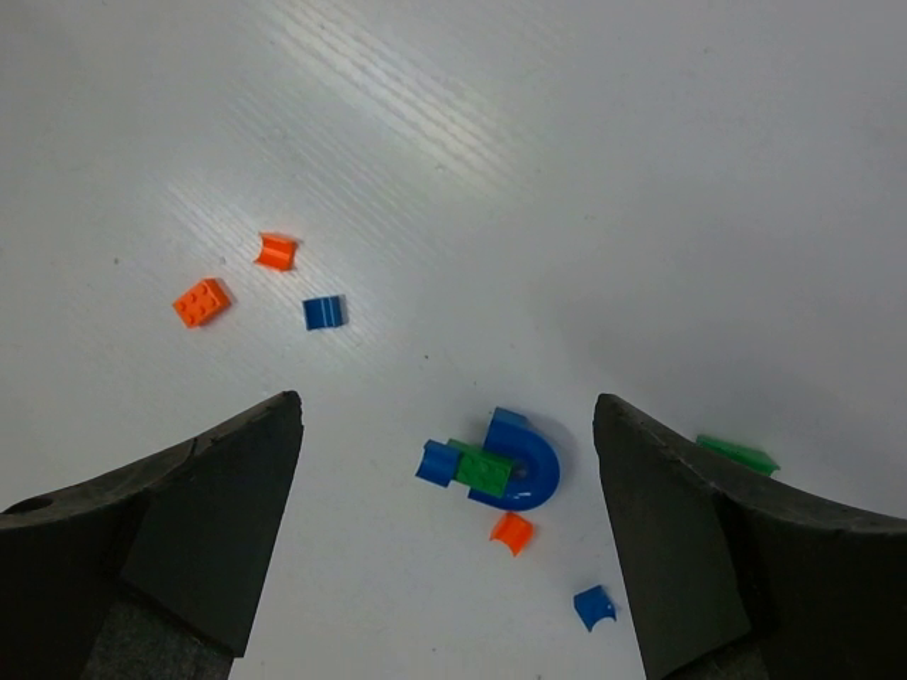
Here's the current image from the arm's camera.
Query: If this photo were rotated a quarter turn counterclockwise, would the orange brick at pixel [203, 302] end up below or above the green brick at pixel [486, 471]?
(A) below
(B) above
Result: (A) below
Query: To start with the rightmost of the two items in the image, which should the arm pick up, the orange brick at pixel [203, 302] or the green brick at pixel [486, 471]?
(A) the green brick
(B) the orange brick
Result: (A) the green brick
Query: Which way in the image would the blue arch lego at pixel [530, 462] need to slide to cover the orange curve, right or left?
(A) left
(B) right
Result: (A) left
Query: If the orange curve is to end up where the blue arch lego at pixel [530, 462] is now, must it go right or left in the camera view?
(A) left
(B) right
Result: (B) right
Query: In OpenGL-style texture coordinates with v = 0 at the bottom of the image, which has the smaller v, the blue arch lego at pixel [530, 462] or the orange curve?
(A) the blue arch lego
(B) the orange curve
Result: (A) the blue arch lego
